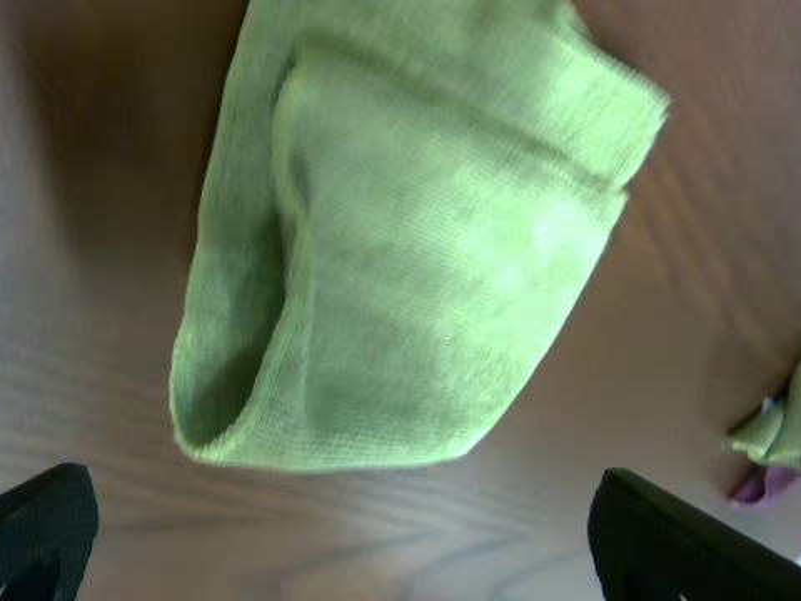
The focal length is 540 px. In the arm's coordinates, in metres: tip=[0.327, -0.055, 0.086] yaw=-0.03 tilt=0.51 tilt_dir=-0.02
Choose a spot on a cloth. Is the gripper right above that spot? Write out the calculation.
Cloth: pixel (436, 134)
Going straight down, the gripper lands at: (206, 318)
Gap right in the image ≈ 0.077 m
Gap up in the image ≈ 0.046 m
Image right, in the arm's axes = (cos(yaw), sin(yaw)) = (cos(-0.03), sin(-0.03)) = (1.000, -0.030)
Image up, in the arm's axes = (-sin(yaw), cos(yaw)) = (0.030, 1.000)
Move = gap right × image right + gap up × image up = 0.077 × (1.000, -0.030) + 0.046 × (0.030, 1.000) = (0.078, 0.044) m
New position = tip + move = (0.327, -0.055) + (0.078, 0.044) = (0.405, -0.011) m
Distance to move = √(0.078² + 0.044²) = 0.090 m
Lined up (within 0.02 m)? 0.090 ≥ 0.02, so no
